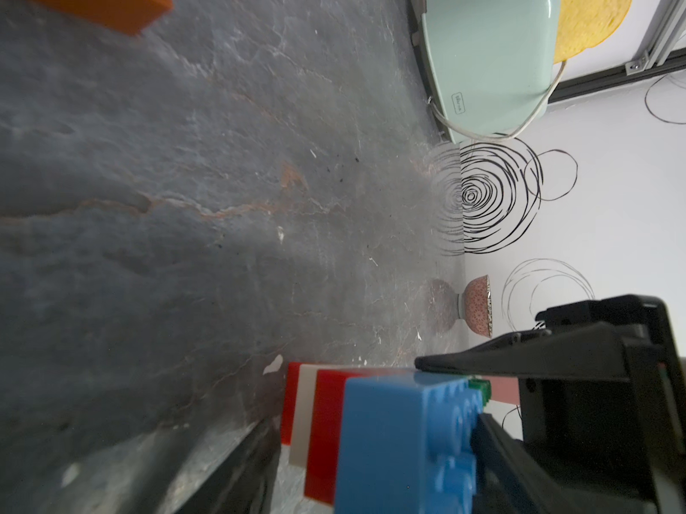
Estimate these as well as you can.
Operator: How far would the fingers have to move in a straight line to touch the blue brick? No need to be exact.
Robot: 4 centimeters
